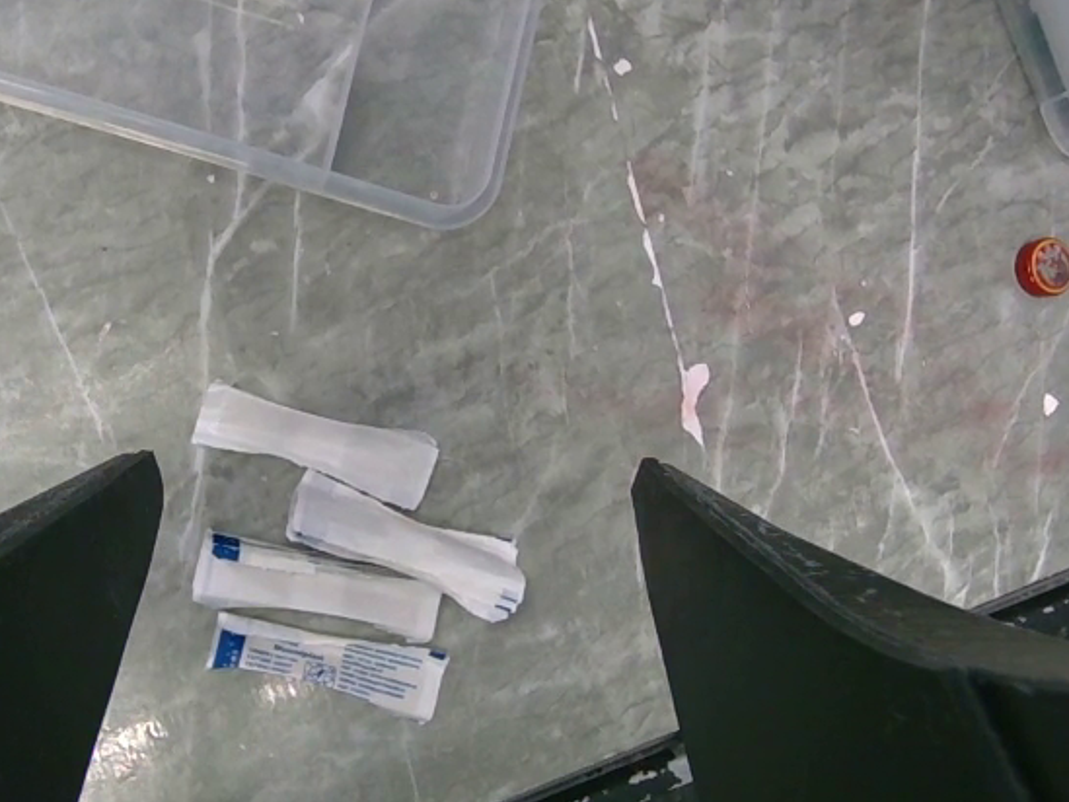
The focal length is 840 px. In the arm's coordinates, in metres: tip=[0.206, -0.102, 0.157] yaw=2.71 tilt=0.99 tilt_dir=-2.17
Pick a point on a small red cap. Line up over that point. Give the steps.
Small red cap: at (1046, 265)
Going straight down, the gripper lands at: (307, 459)
Offset right in the image: about 0.319 m
Offset up in the image: about 0.086 m
Image right, in the arm's axes = (cos(yaw), sin(yaw)) = (cos(2.71), sin(2.71)) = (-0.908, 0.418)
Image up, in the arm's axes = (-sin(yaw), cos(yaw)) = (-0.418, -0.908)
Move = offset right * image right + offset up * image up = 0.319 * (-0.908, 0.418) + 0.086 * (-0.418, -0.908) = (-0.326, 0.055) m
Target = tip + move = (0.206, -0.102) + (-0.326, 0.055) = (-0.120, -0.047) m
Length of the move = sqrt((-0.326)^2 + 0.055^2) = 0.331 m
Already lined up (within 0.02 m)? 0.331 >= 0.02, so no
